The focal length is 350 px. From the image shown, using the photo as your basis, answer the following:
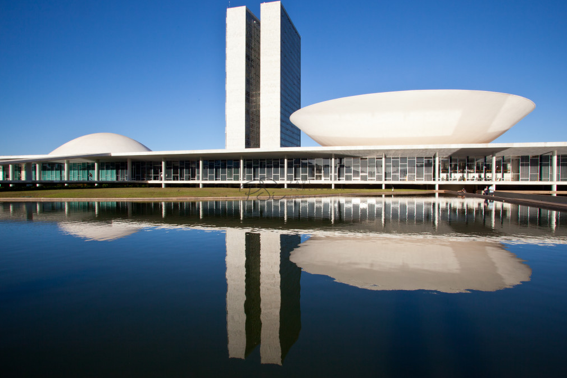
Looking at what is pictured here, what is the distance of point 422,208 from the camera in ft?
56.6

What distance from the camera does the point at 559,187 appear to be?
36.1 m

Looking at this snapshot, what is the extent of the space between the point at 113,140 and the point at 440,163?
51.4 metres

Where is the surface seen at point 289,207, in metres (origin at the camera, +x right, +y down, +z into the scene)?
(0.29, 0.90, 17.12)

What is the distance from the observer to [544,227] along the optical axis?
1046cm

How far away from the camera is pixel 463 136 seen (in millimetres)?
35916

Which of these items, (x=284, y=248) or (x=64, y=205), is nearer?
(x=284, y=248)

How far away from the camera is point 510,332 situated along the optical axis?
346 cm

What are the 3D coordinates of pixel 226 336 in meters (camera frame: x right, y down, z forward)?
(-0.57, 1.46, 3.50)

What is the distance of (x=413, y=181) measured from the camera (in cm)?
3863

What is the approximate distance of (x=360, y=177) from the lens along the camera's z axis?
133 feet

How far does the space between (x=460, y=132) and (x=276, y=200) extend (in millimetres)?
23268

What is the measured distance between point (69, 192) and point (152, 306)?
2621 cm

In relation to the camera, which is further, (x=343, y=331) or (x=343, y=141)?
(x=343, y=141)

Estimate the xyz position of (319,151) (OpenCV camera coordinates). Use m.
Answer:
(3.73, -3.82, 36.18)

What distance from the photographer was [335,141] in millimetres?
39567

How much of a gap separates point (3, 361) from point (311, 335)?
269 cm

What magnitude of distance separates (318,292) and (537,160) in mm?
41691

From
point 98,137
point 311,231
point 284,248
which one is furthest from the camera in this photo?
point 98,137

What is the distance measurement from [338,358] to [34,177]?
6074 cm

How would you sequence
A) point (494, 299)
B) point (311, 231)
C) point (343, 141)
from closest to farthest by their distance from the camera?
1. point (494, 299)
2. point (311, 231)
3. point (343, 141)

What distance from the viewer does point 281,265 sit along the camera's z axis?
6028 mm
